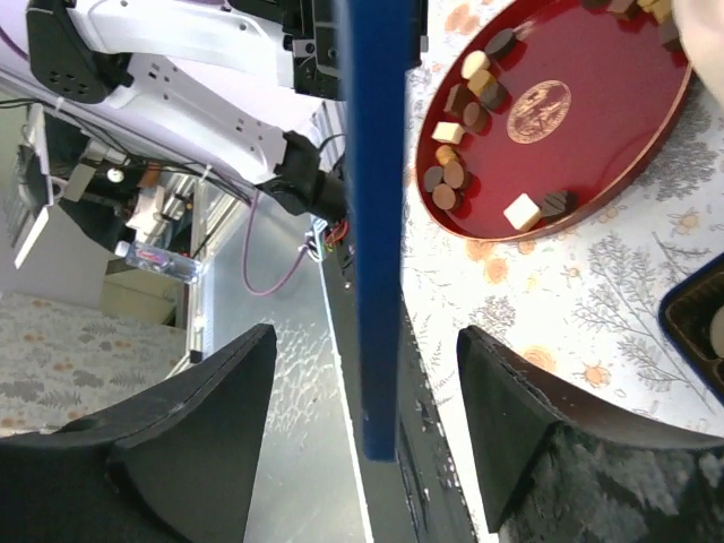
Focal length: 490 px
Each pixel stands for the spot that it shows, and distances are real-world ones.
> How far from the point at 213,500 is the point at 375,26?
roughly 0.09m
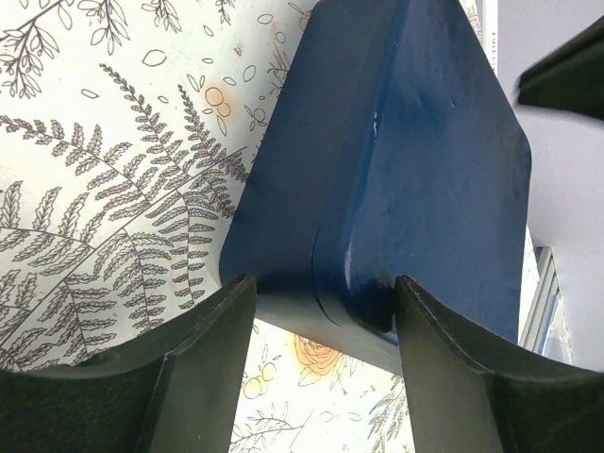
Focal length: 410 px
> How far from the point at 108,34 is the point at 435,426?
roughly 0.16m
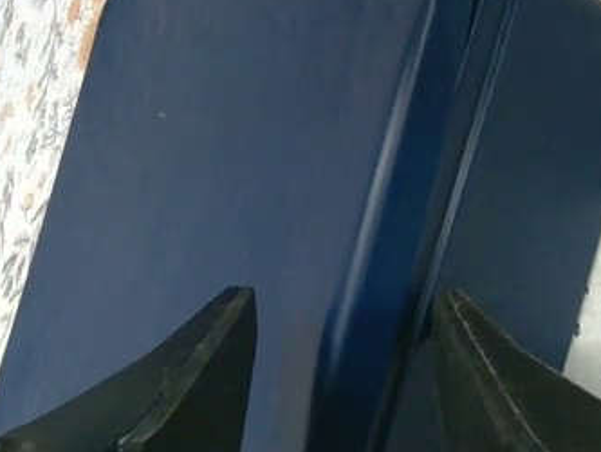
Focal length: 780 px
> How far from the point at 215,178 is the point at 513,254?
roughly 0.08m
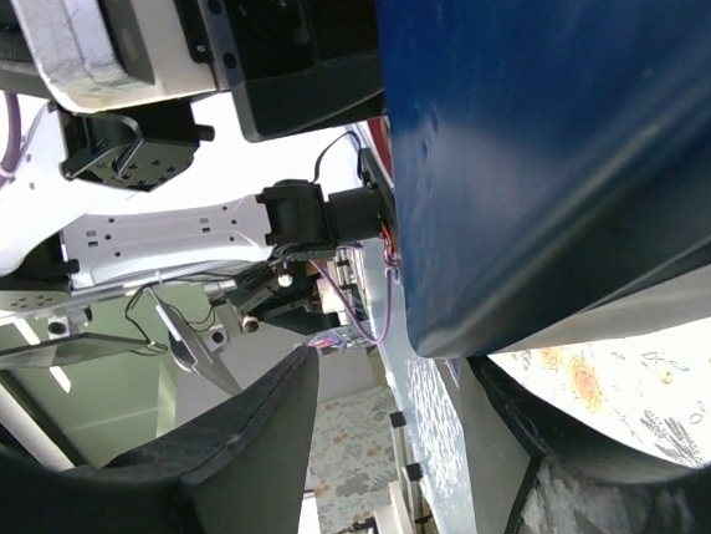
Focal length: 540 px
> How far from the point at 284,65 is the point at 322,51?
roughly 0.02m
